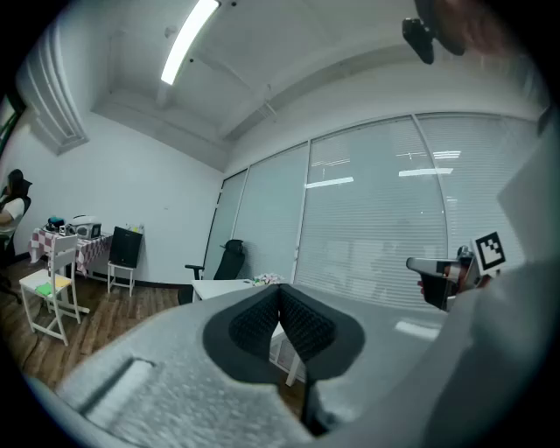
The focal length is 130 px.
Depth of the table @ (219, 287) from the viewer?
About 93.3 centimetres.
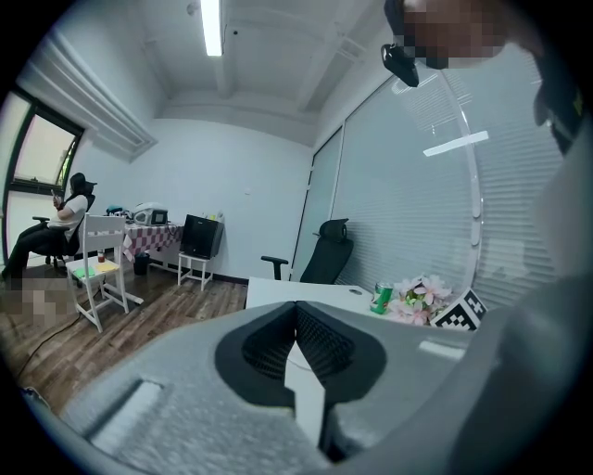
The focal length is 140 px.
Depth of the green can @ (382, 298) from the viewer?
About 42.4 centimetres.
